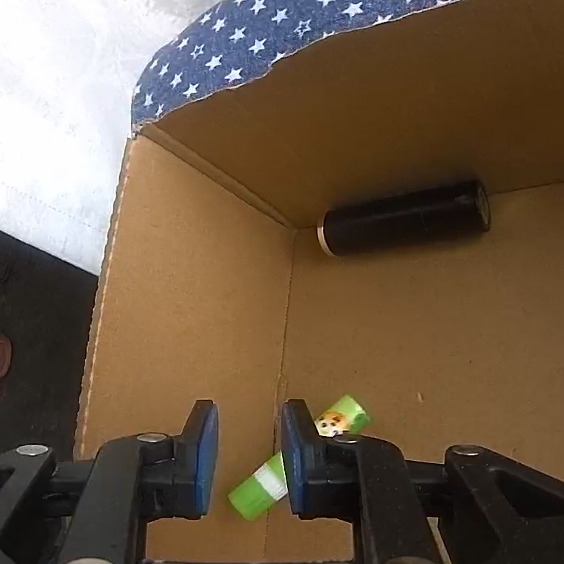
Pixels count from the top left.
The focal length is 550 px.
[request] If the aim is to nudge the green tube @ (258, 490) so it ends up further from the black cylinder @ (406, 218), should the gripper contact the green tube @ (258, 490) on its right or left side from the camera's perspective?
[reply] Right
[request] In pixel coordinates where y counts downward from the top row, which of the green tube @ (258, 490) or the black cylinder @ (406, 218) has the larger y value?
[reply] The green tube
[request] Dragging a cursor across the photo from the left edge to the right edge, which would it pass first, the green tube @ (258, 490) or the black cylinder @ (406, 218)?
[reply] The green tube
